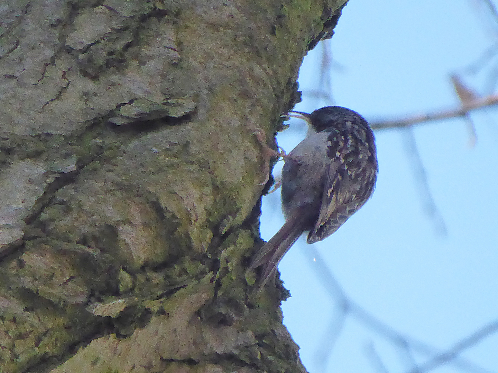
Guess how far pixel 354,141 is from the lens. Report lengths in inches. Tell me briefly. 15.6 in, roughly.
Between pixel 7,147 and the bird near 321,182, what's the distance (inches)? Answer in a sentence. My estimate is 7.2 in.
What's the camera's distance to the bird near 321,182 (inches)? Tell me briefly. Approximately 15.0 in.
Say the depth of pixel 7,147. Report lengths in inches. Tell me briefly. 9.4 in.
